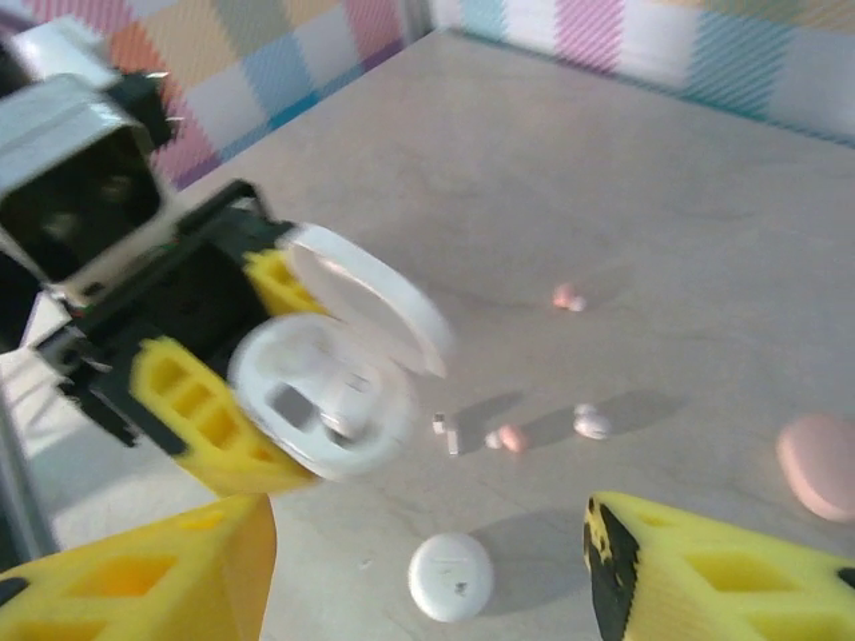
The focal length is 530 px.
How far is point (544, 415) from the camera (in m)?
0.372
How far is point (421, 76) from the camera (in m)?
0.703
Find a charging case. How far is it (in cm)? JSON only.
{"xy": [322, 383], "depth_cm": 15.1}
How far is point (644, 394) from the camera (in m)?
0.366
